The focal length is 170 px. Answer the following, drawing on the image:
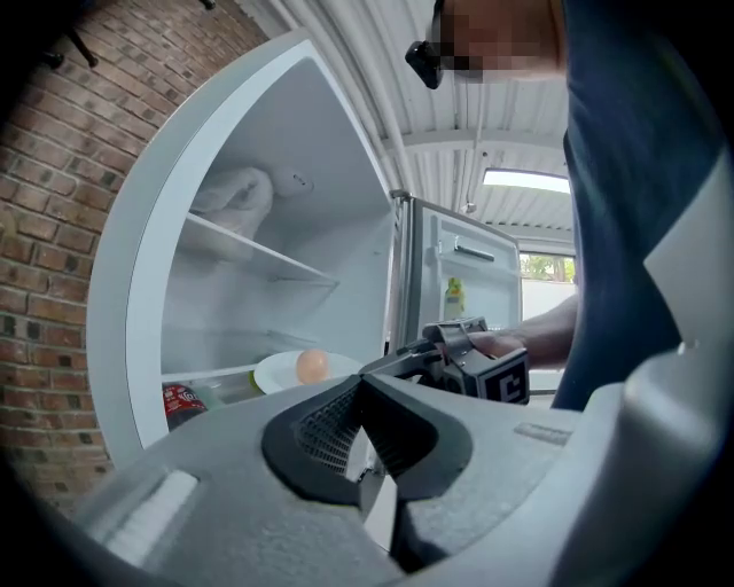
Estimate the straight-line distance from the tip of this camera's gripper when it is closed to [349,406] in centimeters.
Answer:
3.0

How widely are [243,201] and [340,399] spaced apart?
40.8 cm

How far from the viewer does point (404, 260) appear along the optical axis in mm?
445

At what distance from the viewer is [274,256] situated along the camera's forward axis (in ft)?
0.954

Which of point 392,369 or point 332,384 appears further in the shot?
point 392,369

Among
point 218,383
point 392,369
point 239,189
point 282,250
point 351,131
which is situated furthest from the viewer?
point 282,250

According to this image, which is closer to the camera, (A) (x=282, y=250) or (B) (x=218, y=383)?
(B) (x=218, y=383)

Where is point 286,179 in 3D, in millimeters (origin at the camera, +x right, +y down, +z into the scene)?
(-190, -268, 345)

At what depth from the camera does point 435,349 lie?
0.636ft

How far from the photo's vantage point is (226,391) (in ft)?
1.260

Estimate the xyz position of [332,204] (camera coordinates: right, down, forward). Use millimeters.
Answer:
(-98, -251, 458)

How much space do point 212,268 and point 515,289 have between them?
0.956 m

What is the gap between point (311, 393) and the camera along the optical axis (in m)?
0.082

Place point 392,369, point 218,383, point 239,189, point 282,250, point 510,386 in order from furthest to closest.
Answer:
point 282,250
point 218,383
point 239,189
point 392,369
point 510,386

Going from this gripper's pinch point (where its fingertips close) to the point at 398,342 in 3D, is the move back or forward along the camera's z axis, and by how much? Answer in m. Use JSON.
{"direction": "forward", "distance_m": 0.305}

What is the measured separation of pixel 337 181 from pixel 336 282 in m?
0.271

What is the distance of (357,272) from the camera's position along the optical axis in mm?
486

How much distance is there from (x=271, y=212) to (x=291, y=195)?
0.134 m

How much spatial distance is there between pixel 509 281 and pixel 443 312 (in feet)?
1.091

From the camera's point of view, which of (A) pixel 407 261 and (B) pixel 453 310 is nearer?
(B) pixel 453 310

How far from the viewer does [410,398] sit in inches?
2.94

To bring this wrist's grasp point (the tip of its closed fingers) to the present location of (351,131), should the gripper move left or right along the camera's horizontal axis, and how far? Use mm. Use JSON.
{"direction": "left", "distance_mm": 34}

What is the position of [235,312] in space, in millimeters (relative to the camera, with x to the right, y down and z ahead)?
(-406, 62, 462)

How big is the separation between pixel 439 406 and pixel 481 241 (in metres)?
0.574

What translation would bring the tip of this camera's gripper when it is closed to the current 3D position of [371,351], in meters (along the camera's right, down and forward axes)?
(0.004, 0.102, 0.329)

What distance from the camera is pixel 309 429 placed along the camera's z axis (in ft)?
0.201

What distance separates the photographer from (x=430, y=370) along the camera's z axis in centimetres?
18.2
